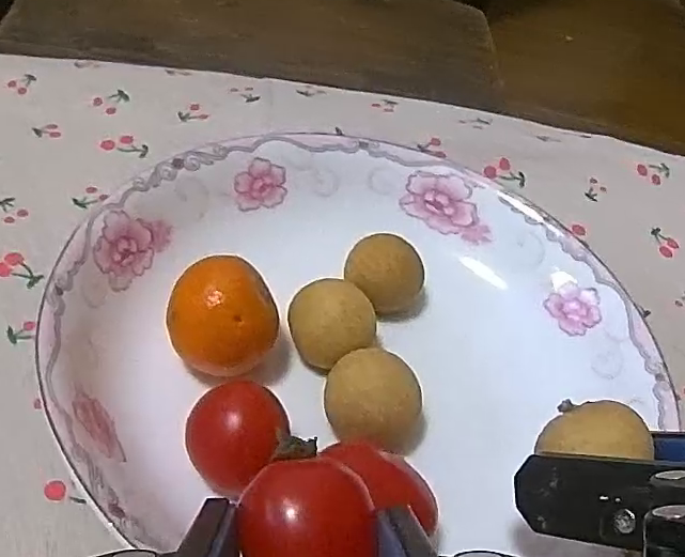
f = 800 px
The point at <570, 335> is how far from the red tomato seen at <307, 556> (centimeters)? 15.3 cm
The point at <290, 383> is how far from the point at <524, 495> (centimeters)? 8.5 cm
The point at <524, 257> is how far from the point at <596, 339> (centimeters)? 4.0 cm
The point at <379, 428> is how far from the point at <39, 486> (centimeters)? 9.5 cm
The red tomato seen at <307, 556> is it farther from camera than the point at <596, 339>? Nope
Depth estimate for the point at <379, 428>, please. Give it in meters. 0.215 m
